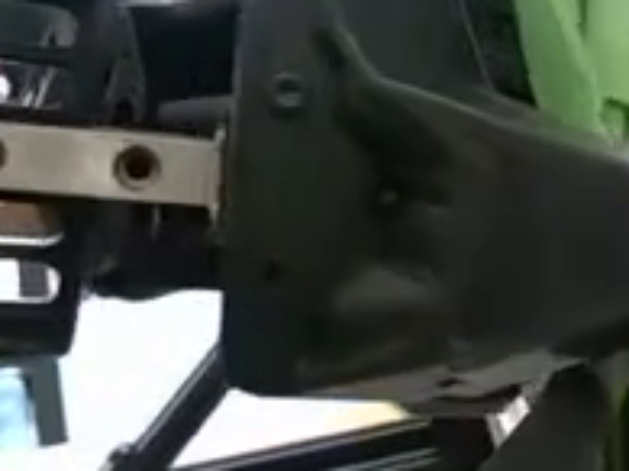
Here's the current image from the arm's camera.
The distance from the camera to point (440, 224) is 13.7 cm.
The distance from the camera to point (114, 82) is 17.1 cm.
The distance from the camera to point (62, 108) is 16.7 cm.
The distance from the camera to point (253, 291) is 15.0 cm.
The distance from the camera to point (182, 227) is 17.2 cm.
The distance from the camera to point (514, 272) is 12.4 cm.
